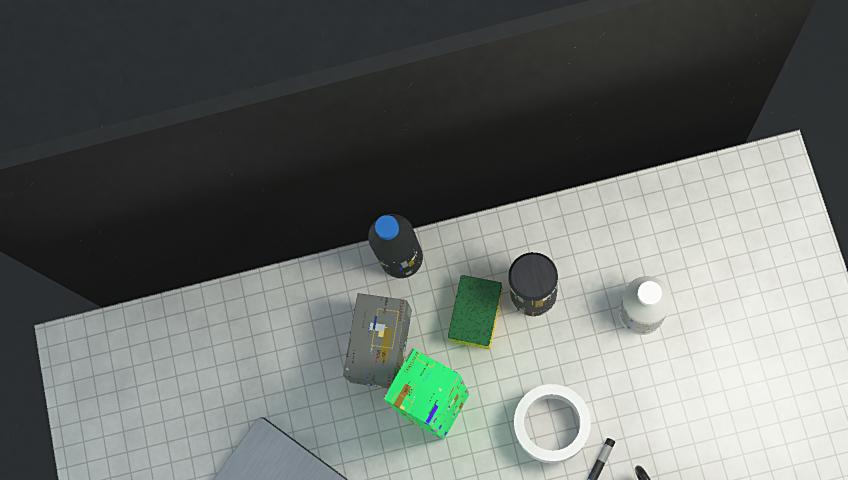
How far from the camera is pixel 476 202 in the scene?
2123 mm

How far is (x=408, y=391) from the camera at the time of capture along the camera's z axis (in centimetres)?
153.9

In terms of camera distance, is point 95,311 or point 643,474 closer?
point 643,474

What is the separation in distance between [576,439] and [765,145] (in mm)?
511

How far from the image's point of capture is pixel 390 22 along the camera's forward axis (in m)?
2.628

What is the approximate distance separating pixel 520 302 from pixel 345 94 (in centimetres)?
37.9

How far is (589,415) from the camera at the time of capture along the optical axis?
1.665m

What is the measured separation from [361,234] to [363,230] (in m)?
0.022

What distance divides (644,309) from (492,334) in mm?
224

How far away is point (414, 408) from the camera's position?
5.031 ft

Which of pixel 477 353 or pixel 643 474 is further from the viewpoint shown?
pixel 477 353

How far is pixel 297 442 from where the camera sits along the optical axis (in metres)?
1.730

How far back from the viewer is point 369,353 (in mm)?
1686

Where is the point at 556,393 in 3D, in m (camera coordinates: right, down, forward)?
(0.180, 0.208, 1.676)

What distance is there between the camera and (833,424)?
1.679 metres

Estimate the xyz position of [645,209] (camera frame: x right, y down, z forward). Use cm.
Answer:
(31.8, -4.4, 177.6)
